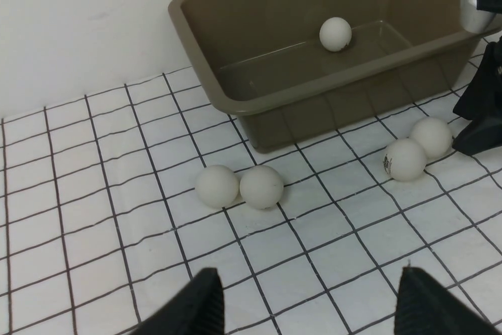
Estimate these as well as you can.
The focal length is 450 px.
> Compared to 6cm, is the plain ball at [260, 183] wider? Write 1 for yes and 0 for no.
0
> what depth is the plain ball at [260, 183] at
About 40.6cm
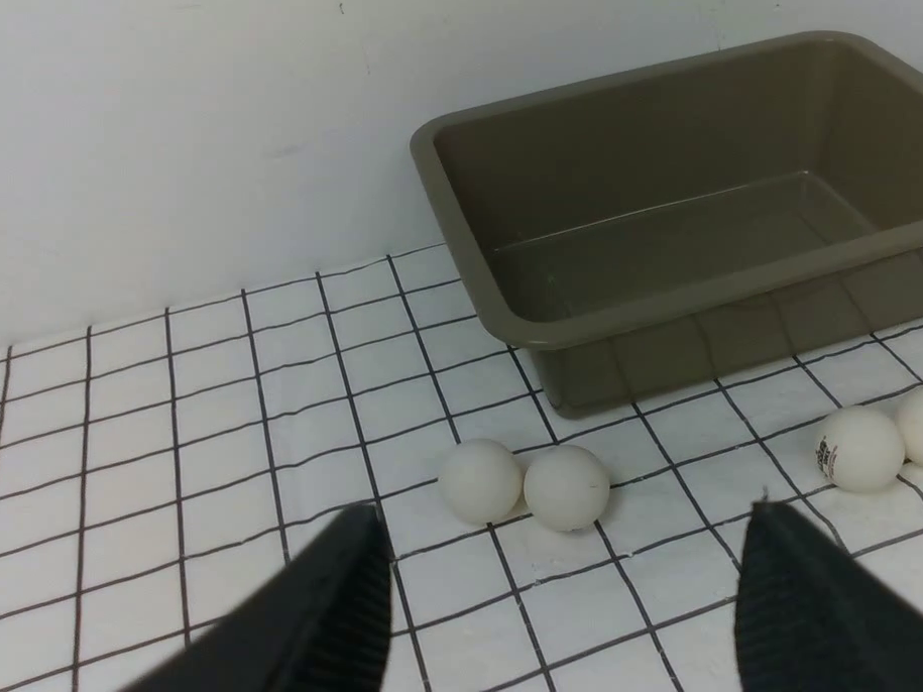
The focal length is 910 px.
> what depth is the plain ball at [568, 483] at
About 41.8cm
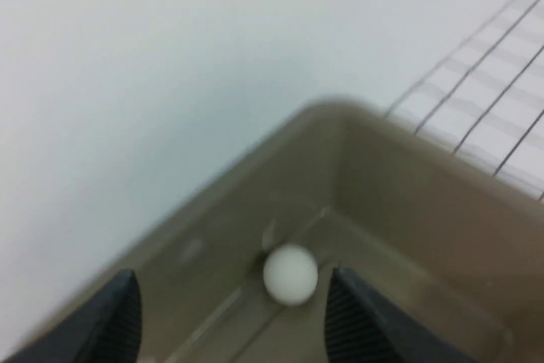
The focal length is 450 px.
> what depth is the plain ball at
About 32.6cm
